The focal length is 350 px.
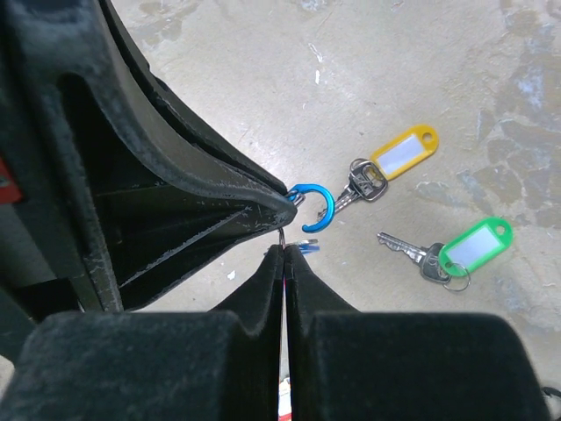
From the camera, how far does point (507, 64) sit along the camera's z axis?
22.0 cm

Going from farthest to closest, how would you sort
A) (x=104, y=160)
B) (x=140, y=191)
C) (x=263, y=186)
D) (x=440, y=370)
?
(x=263, y=186)
(x=140, y=191)
(x=104, y=160)
(x=440, y=370)

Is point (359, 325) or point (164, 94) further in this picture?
point (164, 94)

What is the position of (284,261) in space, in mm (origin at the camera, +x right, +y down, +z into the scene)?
(1, 18, 121)

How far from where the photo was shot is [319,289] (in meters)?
0.092

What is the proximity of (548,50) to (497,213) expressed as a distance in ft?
0.358

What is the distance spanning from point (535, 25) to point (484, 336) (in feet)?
0.886

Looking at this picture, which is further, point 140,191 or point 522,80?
point 522,80

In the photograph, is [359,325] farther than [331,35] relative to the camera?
No

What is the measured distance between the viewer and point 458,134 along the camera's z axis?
22.4 cm

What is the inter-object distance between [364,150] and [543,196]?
0.373 ft

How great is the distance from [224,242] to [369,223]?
4.95 inches

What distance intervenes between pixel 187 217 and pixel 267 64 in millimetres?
185

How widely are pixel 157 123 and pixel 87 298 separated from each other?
0.051 meters

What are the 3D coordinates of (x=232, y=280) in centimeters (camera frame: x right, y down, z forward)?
(-3.5, 5.1, 25.2)

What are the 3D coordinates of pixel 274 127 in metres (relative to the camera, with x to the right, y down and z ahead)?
(-0.004, -0.061, 0.254)

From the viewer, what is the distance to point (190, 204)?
0.110 meters

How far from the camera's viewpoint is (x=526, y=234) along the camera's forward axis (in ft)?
0.687

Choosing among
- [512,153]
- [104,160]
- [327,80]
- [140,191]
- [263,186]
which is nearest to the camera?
[104,160]

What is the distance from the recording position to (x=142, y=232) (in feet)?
0.352

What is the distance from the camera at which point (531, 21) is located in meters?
0.219

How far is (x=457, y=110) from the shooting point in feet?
0.739

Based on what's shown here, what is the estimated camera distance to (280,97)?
25.5 centimetres
